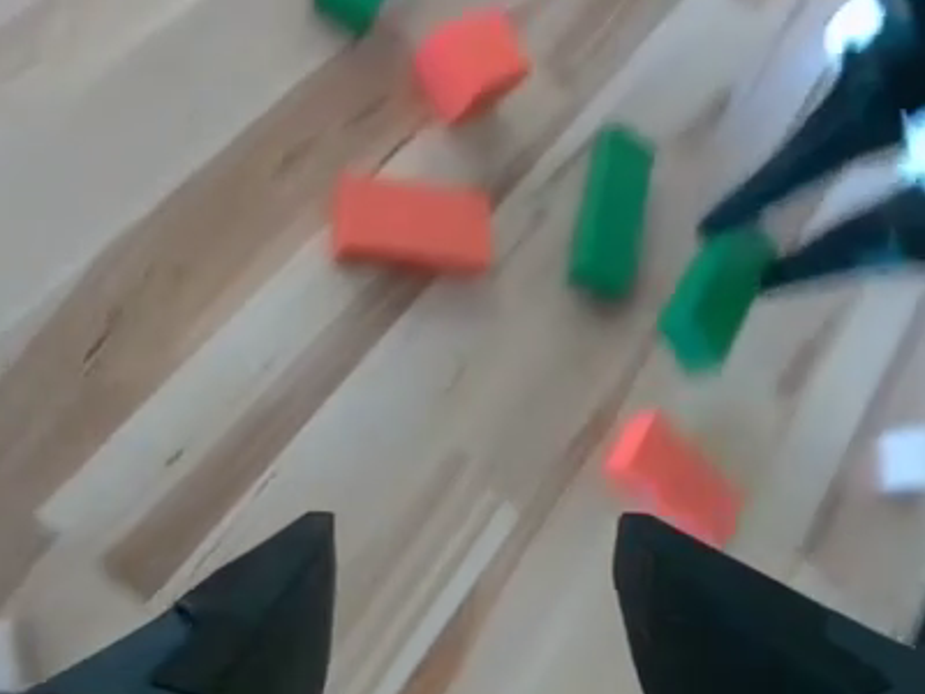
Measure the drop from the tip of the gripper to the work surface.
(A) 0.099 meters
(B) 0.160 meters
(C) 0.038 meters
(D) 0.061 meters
B
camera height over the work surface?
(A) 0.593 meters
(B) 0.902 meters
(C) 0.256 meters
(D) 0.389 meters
C
